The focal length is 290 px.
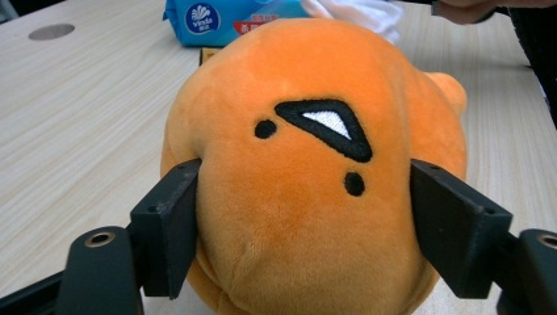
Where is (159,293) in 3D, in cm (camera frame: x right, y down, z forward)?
(-2.8, 3.2, 6.7)

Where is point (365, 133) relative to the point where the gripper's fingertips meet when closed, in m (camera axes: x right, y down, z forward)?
(0.013, -0.014, -0.038)

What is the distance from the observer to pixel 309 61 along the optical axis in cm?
8.1

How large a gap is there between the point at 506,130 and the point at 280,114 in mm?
212

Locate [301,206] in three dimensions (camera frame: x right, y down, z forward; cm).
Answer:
(0.6, 1.2, 6.9)

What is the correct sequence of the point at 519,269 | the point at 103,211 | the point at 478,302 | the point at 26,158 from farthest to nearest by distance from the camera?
1. the point at 26,158
2. the point at 103,211
3. the point at 478,302
4. the point at 519,269

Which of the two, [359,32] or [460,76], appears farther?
[460,76]

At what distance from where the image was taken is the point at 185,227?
0.239ft

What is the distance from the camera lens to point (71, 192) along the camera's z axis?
0.175 metres

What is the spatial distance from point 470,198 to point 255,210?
2.00 inches

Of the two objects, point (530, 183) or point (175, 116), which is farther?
point (530, 183)

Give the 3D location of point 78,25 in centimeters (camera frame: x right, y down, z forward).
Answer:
(-25.3, -16.7, 35.6)

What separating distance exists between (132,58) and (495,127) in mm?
333

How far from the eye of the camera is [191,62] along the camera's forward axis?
28.3 centimetres

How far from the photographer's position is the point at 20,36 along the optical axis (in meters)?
0.337

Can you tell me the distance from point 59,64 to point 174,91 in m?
0.140

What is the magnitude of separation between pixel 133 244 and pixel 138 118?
0.186 m

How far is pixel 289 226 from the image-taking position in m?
0.068

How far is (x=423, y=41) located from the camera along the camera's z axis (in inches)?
12.12

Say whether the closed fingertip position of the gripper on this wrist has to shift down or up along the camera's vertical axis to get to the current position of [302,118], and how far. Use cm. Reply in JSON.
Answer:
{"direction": "up", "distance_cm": 1.8}

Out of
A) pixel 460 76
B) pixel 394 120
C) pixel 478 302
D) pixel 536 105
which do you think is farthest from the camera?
pixel 460 76

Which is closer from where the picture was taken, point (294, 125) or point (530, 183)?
point (294, 125)

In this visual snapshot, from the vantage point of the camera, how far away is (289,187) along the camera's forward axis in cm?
7.0

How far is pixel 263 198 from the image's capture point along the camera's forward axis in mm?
70

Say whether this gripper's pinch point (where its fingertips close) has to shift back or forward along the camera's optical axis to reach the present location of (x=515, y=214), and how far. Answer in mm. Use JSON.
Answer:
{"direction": "forward", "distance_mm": 45}

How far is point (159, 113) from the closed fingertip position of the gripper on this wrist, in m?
0.161

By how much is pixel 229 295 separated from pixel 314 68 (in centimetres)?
6.5
